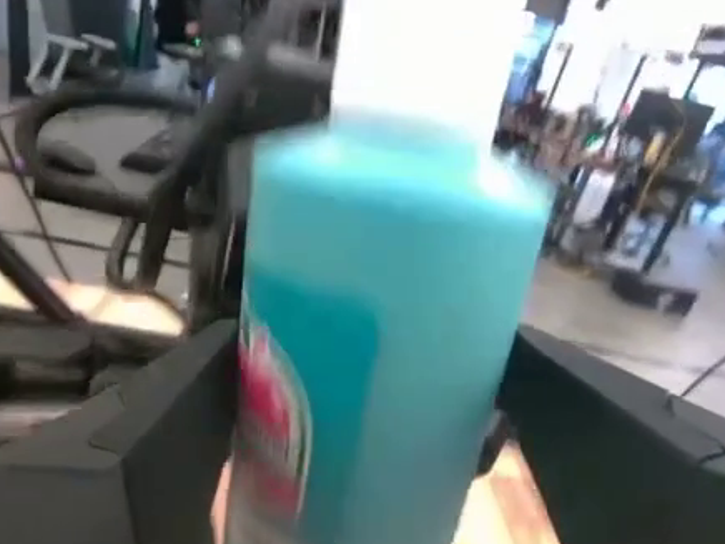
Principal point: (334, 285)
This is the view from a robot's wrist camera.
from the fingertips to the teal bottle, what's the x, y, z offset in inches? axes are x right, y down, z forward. (-0.1, -1.1, -1.4)
